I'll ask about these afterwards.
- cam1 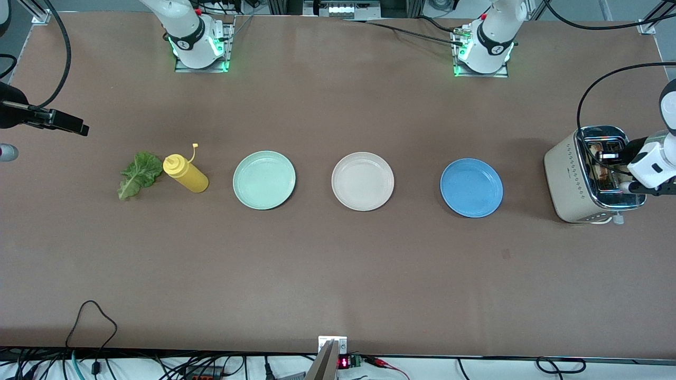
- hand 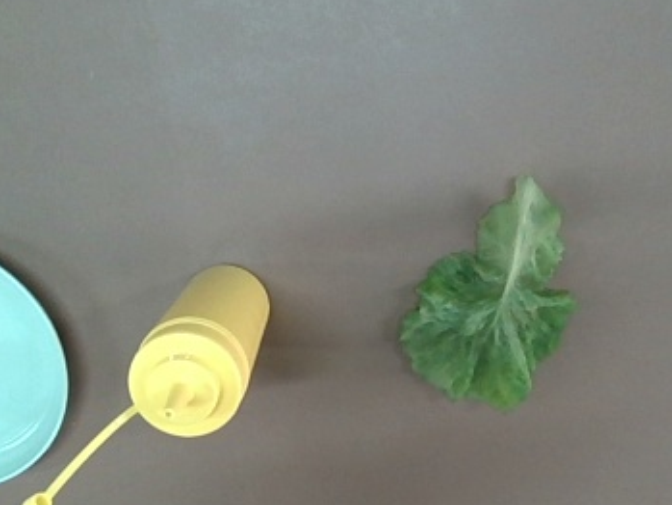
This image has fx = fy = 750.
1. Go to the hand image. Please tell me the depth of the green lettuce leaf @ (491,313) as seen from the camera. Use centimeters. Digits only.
54.4
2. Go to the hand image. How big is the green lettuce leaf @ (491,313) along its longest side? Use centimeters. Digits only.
15.9
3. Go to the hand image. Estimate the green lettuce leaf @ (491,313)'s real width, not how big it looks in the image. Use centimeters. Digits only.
10.7
